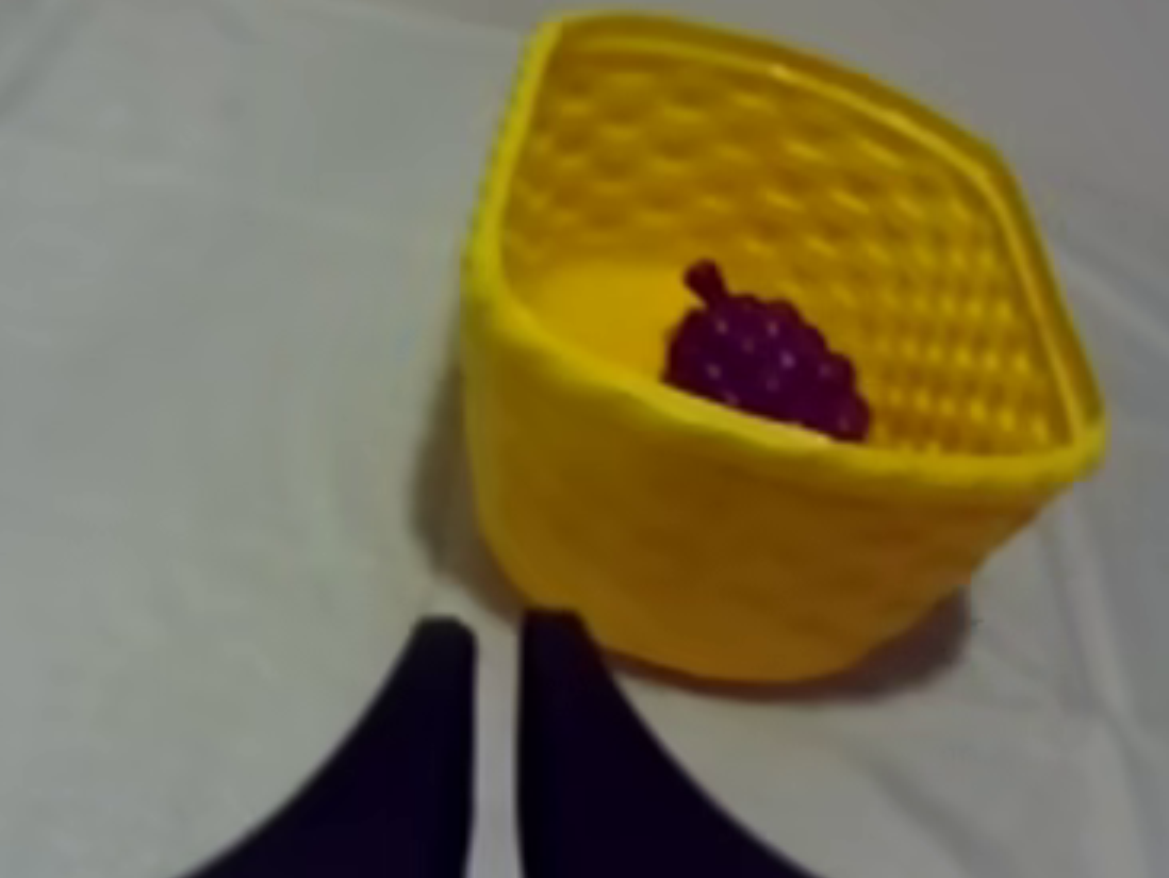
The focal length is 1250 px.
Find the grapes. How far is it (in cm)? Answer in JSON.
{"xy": [764, 365], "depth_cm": 39.0}
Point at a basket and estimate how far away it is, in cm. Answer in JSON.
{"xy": [717, 534], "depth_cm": 29.6}
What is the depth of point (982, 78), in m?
0.635
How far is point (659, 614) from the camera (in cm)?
32.4
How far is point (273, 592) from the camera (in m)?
0.337
